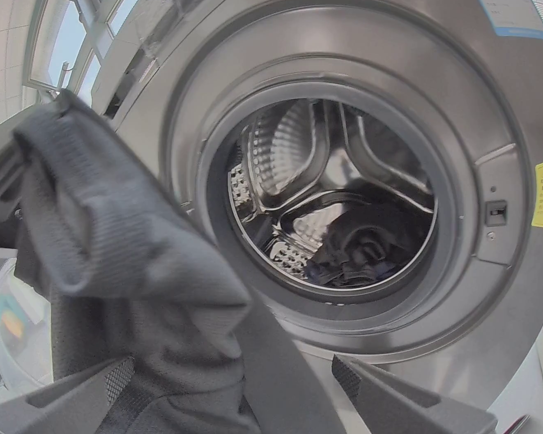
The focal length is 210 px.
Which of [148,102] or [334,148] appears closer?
[148,102]

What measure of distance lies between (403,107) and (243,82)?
0.476 feet

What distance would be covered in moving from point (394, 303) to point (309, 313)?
0.419 ft

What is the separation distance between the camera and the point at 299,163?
515mm

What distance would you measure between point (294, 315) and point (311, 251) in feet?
1.020

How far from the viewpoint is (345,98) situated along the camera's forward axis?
166 mm

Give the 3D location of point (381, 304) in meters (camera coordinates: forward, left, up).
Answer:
(0.265, -0.154, -0.111)

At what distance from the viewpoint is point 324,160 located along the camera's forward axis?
0.470 meters

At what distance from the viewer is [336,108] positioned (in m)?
0.421

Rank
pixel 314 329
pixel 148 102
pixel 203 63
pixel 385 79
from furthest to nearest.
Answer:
1. pixel 314 329
2. pixel 148 102
3. pixel 203 63
4. pixel 385 79

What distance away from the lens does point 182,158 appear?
0.919ft

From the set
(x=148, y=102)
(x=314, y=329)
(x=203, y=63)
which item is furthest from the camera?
(x=314, y=329)

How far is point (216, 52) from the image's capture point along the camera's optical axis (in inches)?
7.44

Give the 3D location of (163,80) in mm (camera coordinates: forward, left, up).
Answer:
(220, 123, 174)

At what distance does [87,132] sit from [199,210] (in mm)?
246

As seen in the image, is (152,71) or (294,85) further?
(152,71)

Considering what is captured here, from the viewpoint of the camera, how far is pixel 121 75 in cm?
22.6

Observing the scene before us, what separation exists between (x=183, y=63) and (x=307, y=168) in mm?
356

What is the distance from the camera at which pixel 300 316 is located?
12.23 inches

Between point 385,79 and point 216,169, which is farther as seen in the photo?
point 216,169

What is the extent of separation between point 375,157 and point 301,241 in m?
0.300

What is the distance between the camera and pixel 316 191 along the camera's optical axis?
525 mm

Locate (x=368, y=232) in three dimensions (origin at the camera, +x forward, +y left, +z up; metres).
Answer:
(0.329, -0.152, -0.021)
